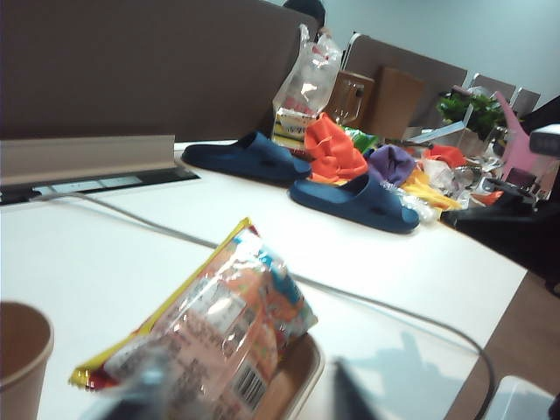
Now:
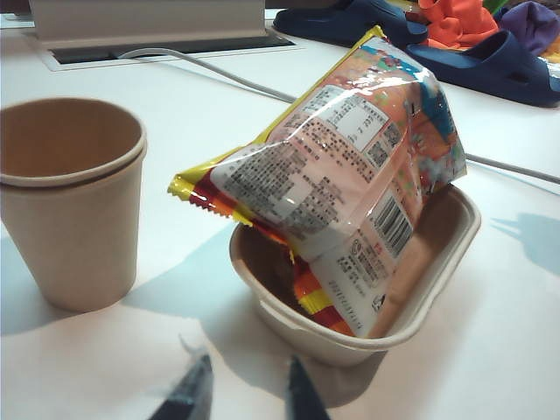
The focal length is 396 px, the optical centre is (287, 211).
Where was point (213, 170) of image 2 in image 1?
[106, 362]
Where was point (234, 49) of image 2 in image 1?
[143, 185]
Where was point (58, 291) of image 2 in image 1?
out of view
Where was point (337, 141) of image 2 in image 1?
[205, 328]
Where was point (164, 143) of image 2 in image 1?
[68, 295]
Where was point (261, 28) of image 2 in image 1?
[170, 160]
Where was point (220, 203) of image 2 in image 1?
[109, 387]
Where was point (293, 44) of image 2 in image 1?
[198, 177]
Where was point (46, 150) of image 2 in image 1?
out of view
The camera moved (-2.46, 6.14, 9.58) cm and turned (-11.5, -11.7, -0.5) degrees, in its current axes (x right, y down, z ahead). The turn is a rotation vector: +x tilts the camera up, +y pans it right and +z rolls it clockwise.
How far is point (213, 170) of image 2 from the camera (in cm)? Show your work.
Same point in image 1: (106, 362)
Lens distortion: small
Corrected for the turn = (106, 362) rotated by (11.5, 11.7, 0.5) degrees = (202, 268)
Parallax in y = 268 - 170 = 98 px
Pixels from centre = 268 - 211 = 57 px
Depth = (focal length · move down - pixels from centre · move ahead) / parallax = (396 · 6.14 - 57 · 9.58) / 98 = (2431.44 - 546.06) / 98 = 1885.38 / 98 = 19.2 cm
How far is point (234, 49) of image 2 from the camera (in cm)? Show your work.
Same point in image 1: (143, 185)
Lens distortion: small
Corrected for the turn = (143, 185) rotated by (11.5, 11.7, 0.5) degrees = (227, 105)
Parallax in y = 105 - 49 = 56 px
Pixels from centre = 105 - 211 = -106 px
Depth = (focal length · move down - pixels from centre · move ahead) / parallax = (396 · 6.14 - (-106) · 9.58) / 56 = (2431.44 - (-1015.48)) / 56 = 3446.92 / 56 = 61.6 cm
